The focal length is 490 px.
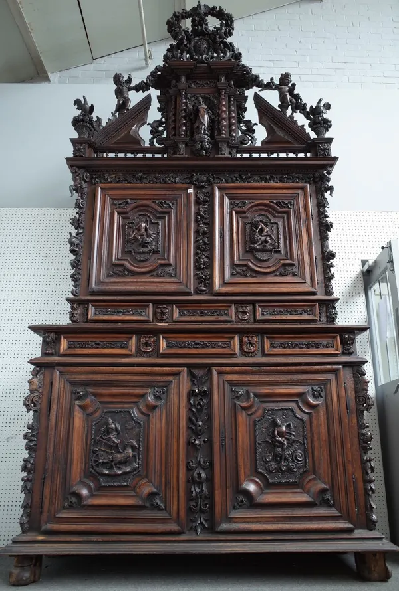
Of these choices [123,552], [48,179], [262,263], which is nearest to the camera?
[123,552]

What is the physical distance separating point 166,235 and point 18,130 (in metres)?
2.09

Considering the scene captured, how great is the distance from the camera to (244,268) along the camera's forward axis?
9.87 feet

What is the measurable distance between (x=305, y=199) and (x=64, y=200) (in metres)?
1.99

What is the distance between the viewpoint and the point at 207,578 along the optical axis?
2453 millimetres

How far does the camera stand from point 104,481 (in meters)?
2.54

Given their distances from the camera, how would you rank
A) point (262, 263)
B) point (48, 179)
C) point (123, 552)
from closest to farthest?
point (123, 552), point (262, 263), point (48, 179)

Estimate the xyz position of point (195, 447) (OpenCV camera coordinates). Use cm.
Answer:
(-2, 80, 259)

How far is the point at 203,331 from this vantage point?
275 centimetres

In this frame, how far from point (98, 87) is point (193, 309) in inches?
102

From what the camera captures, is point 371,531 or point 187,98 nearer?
point 371,531

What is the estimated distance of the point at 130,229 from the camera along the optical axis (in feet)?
10.1

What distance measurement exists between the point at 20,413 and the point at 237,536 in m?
1.85

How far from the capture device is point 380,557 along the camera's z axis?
2420 mm

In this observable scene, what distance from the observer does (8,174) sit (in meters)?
4.12

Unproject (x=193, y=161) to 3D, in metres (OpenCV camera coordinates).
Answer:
(-0.04, -0.87, 3.20)

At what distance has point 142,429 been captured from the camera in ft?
8.57

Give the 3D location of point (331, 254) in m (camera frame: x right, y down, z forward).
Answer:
(0.81, -0.25, 3.01)

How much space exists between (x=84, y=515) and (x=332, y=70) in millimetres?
4221

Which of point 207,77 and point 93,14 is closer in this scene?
point 207,77

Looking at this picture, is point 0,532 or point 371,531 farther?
point 0,532

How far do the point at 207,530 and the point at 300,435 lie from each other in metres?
0.67

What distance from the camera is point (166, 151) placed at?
334cm
